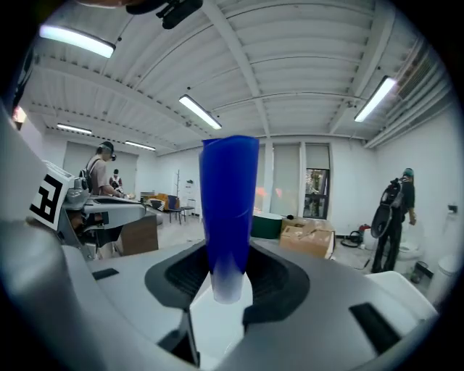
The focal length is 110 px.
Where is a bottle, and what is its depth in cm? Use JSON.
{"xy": [229, 211], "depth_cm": 6.0}
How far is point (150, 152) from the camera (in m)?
4.76
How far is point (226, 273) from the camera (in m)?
0.07
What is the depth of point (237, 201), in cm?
5.9
